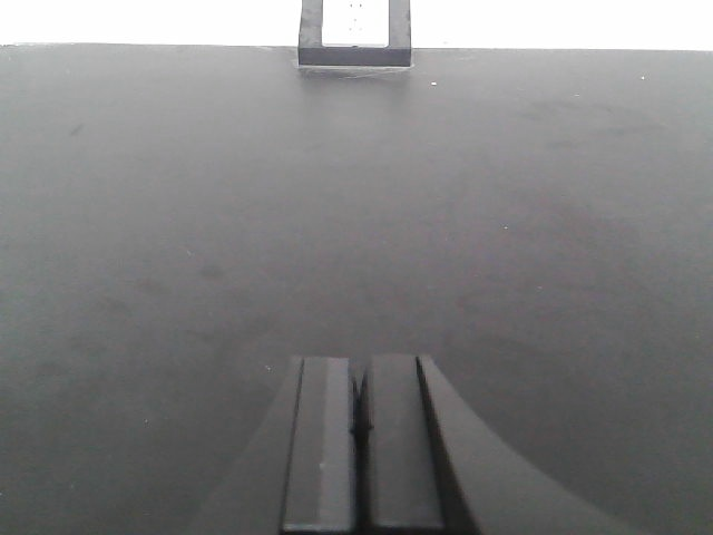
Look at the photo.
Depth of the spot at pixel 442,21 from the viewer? 77.6 cm
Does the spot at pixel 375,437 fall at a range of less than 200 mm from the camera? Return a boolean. true
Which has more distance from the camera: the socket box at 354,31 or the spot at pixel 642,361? the socket box at 354,31
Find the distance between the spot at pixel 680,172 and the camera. 48.6 cm
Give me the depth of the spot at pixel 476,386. 28.8 cm
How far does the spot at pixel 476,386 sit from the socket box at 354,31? 55.8 cm
